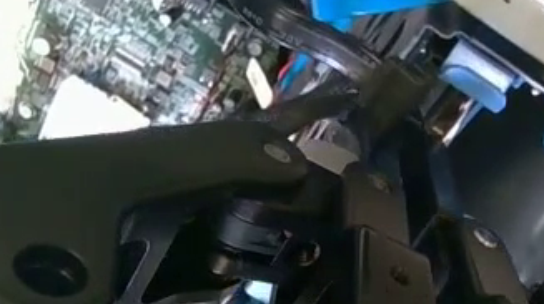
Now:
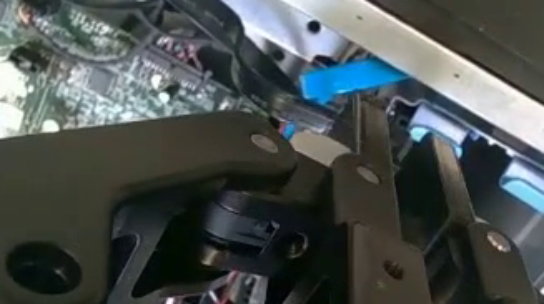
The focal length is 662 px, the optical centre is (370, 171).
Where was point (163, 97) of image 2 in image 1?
[165, 20]
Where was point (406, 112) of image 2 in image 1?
[439, 47]
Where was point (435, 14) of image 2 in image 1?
out of view
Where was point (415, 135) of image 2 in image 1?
[449, 78]
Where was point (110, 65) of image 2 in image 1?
out of view
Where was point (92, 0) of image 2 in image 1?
out of view
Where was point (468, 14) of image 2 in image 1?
out of view
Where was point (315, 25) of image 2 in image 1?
out of view
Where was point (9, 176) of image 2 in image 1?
on the gripper
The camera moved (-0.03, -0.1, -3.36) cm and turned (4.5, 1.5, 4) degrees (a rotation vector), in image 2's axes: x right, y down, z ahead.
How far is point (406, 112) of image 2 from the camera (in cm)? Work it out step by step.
Match in image 1: (439, 47)
Lens distortion: small
With the camera's turn undone = (439, 47) rotated by (-4.5, -1.5, -4) degrees = (414, 96)
Disparity in y = 96 − 112 = -16 px
Pixels from centre = 96 − 171 = -75 px
Depth = (focal length × move down − pixels from centre × move ahead) ÷ disparity = (662 × (-0.1) − (-75) × (-3.36)) ÷ (-16) = (-66.2 − 252) ÷ (-16) = -318.2 ÷ (-16) = 19.9 cm
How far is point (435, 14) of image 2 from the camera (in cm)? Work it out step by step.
Match in image 1: out of view, so can't triangulate
Depth ≈ 16.0 cm
